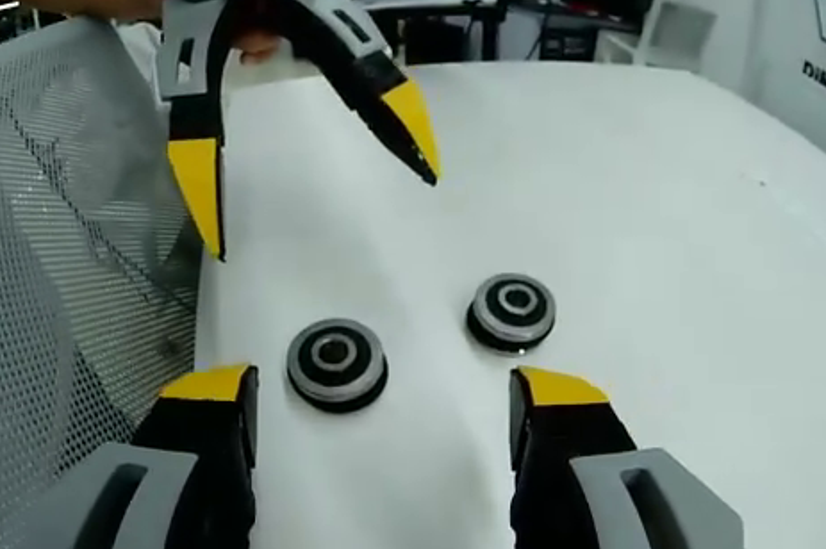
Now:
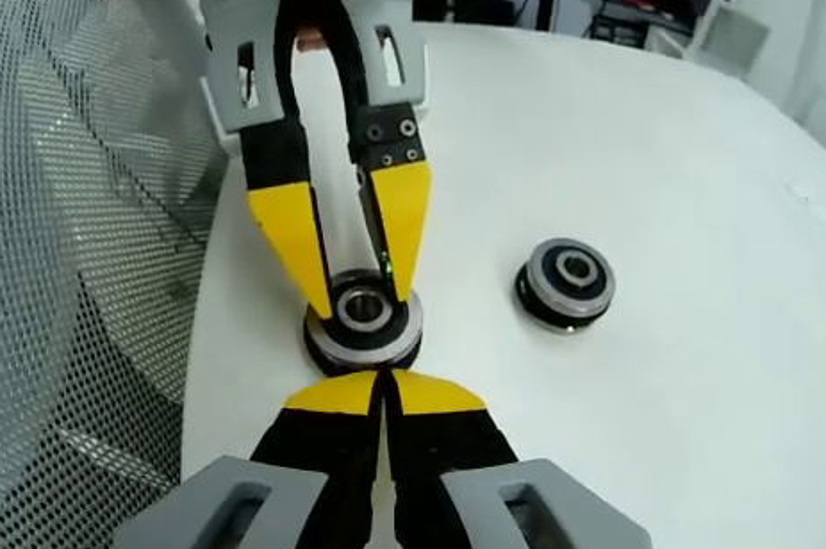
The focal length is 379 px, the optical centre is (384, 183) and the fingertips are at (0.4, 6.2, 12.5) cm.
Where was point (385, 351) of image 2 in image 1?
[353, 386]
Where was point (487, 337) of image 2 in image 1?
[445, 367]
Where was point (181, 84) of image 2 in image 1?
[148, 154]
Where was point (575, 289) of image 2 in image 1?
[518, 318]
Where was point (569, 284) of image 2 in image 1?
[512, 314]
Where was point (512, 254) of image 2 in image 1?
[461, 292]
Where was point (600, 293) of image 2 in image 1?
[541, 318]
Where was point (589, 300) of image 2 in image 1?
[532, 325]
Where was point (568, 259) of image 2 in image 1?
[509, 292]
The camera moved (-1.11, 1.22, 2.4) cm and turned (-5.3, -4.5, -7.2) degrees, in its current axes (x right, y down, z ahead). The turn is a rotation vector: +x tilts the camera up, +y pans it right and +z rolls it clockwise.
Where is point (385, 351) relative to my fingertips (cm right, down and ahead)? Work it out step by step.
Match in image 1: (353, 386)
Lens distortion: too large to triangulate
Depth by eye ≈ 11.5 cm
Right of the camera ≈ 0.0 cm
Down from the camera ≈ 5.5 cm
Offset = (right, down, depth) − fingertips = (0.0, 5.5, 11.5) − (0.4, 6.2, 12.5) = (-0.4, -0.7, -1.0) cm
Between the fingers? yes
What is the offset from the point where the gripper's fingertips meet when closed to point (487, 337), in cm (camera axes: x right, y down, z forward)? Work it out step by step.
Match in image 1: (445, 367)
Lens distortion: too large to triangulate
Depth by eye ≈ 13.8 cm
Right of the camera ≈ 4.1 cm
Down from the camera ≈ 6.2 cm
Offset = (right, down, depth) − fingertips = (4.1, 6.2, 13.8) − (0.4, 6.2, 12.5) = (3.7, 0.0, 1.3) cm
Between the fingers? maybe
